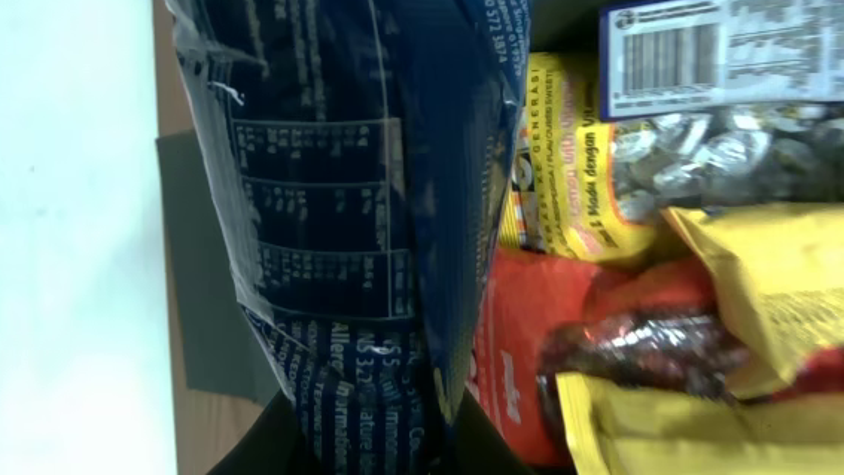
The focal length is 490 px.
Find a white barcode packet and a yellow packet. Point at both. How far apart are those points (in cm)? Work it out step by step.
White barcode packet: pixel (736, 45), depth ≈ 13.5 cm
Yellow packet: pixel (770, 246), depth ≈ 13.0 cm
Gap across the image ≈ 5.7 cm
Depth gap = 13.5 - 13.0 = 0.5 cm
Distance = √(gap across the image² + depth gap²) = √(5.7² + 0.5²) = 5.7 cm
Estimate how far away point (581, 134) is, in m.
0.187
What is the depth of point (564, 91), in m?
0.194
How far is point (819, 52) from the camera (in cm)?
12.6
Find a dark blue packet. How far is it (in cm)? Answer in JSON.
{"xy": [353, 43], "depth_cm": 5.0}
